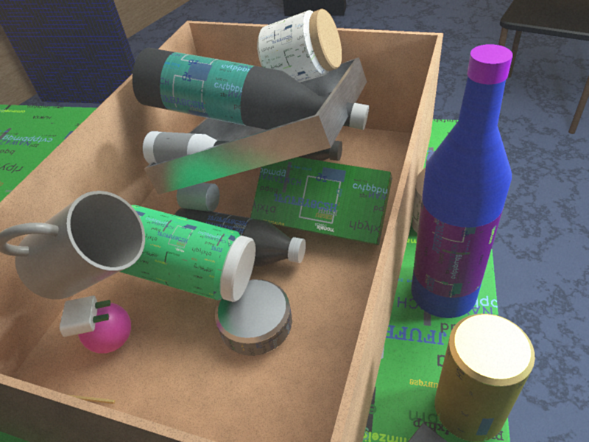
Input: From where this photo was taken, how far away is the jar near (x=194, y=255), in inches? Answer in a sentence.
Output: From where the picture was taken, the jar near (x=194, y=255) is about 20.2 in away.
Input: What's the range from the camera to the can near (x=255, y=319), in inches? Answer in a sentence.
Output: The can near (x=255, y=319) sits 21.2 in from the camera.
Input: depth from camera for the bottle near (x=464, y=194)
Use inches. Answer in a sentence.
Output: The camera sees the bottle near (x=464, y=194) at a depth of 16.9 in.
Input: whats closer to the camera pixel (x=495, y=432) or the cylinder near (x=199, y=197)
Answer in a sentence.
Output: Looking at pixel (x=495, y=432) and the cylinder near (x=199, y=197), what sits nearer the lens is pixel (x=495, y=432).
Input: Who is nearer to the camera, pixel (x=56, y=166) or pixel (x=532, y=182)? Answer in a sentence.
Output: Checking pixel (x=56, y=166) against pixel (x=532, y=182), the one with less depth is pixel (x=56, y=166).
